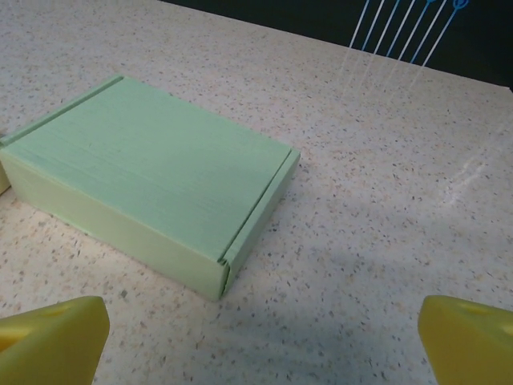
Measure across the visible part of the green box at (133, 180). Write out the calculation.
Real size ~ 11.0 cm
Edges: (102, 240), (177, 99)
Apparent size = sqrt((177 - 102)**2 + (240 - 99)**2) = 160 px
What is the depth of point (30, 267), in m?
0.174
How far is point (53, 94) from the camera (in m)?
0.272
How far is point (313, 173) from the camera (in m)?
0.263
